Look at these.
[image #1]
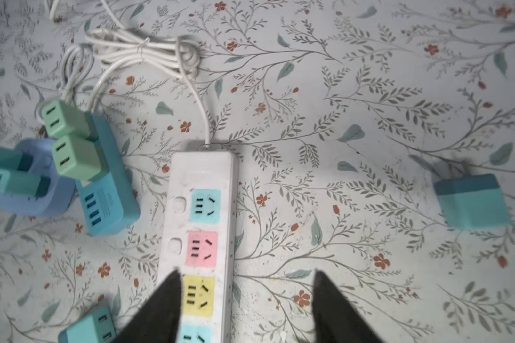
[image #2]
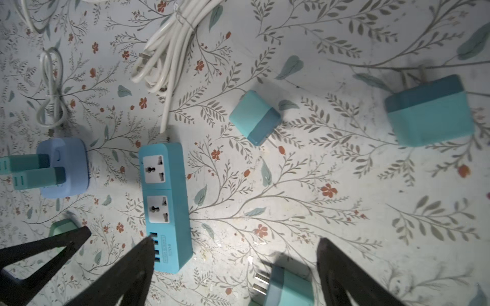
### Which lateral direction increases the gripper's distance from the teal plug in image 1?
Left.

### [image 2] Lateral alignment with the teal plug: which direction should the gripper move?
Left.

